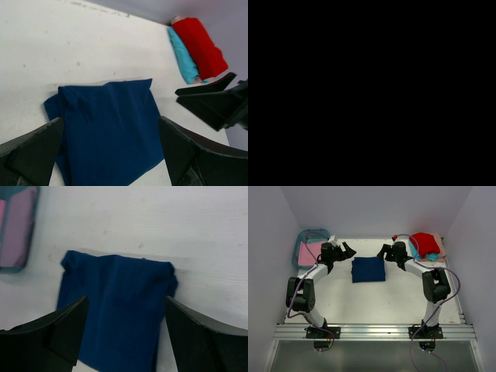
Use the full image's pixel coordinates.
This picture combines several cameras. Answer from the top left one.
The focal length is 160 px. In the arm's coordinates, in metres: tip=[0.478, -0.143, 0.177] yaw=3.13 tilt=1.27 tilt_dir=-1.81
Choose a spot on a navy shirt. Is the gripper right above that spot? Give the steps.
Navy shirt: at (108, 128)
Spot straight below the gripper: (59, 133)
Offset right in the image ≈ 0.088 m
Offset up in the image ≈ 0.013 m
Image right, in the arm's axes = (cos(yaw), sin(yaw)) = (cos(3.13), sin(3.13)) = (-1.000, 0.012)
Image up, in the arm's axes = (-sin(yaw), cos(yaw)) = (-0.012, -1.000)
Move = offset right · image right + offset up · image up = 0.088 · (-1.000, 0.012) + 0.013 · (-0.012, -1.000) = (-0.088, -0.012) m
New position = tip + move = (0.478, -0.143) + (-0.088, -0.012) = (0.390, -0.155) m
Length of the move = √((-0.088)² + (-0.012)²) = 0.089 m
Lined up (within 0.02 m)? 0.089 ≥ 0.02, so no
